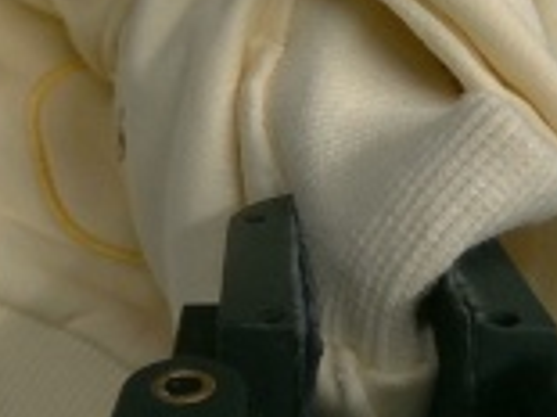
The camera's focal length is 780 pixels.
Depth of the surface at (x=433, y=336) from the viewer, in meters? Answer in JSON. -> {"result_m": 0.091}
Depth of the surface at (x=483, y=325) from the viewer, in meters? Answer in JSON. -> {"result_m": 0.078}
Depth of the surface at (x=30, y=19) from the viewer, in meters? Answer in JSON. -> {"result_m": 0.192}
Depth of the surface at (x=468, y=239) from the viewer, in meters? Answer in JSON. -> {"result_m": 0.091}
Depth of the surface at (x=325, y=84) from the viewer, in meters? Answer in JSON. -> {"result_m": 0.106}
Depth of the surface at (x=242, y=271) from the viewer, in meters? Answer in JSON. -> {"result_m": 0.088}
